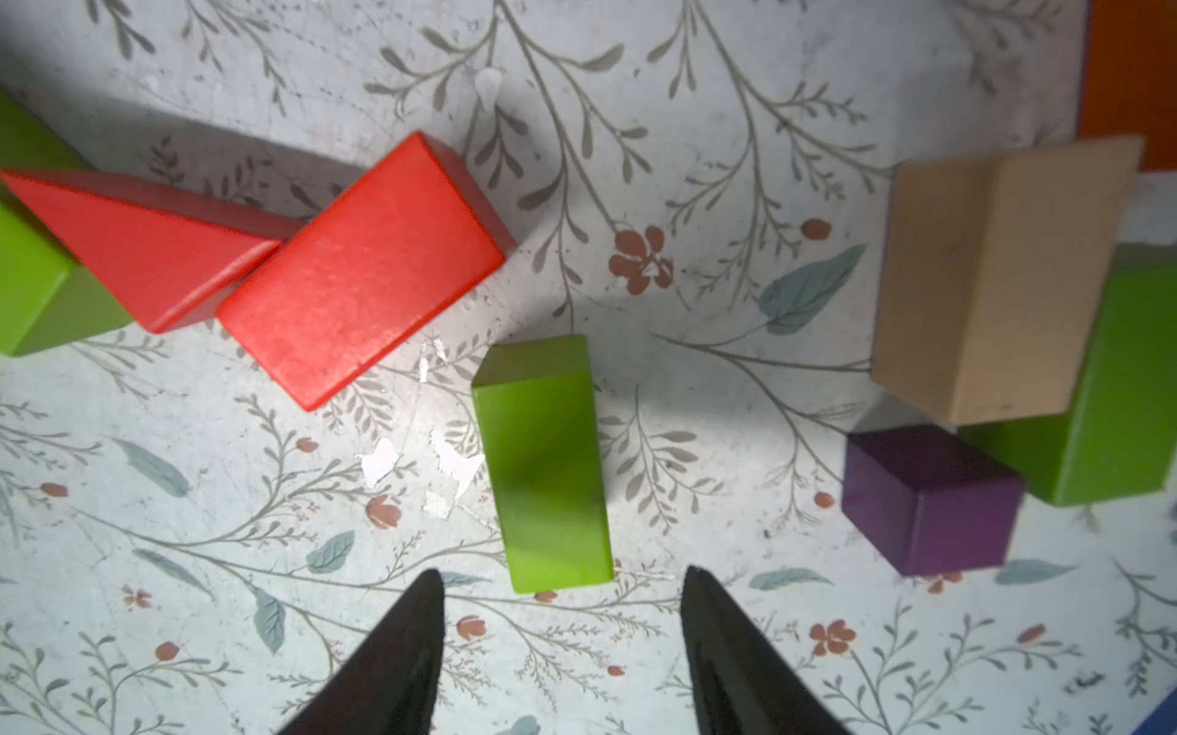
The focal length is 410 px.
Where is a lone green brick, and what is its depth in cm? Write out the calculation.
Position in the image: (541, 464)
Opposite edges: (488, 472), (600, 457)
Size in pixels = √((600 - 488)² + (472 - 457)²) = 113 px
True size ≈ 2.8 cm
Distance = focal length · true size / size in pixels = 410 · 2.8 / 113 = 10.2 cm
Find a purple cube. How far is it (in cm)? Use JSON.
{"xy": [929, 503], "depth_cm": 11.1}
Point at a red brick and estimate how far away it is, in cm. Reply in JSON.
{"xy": [363, 267], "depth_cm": 8.8}
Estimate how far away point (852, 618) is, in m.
0.16
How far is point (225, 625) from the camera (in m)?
0.16
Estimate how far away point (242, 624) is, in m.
0.16
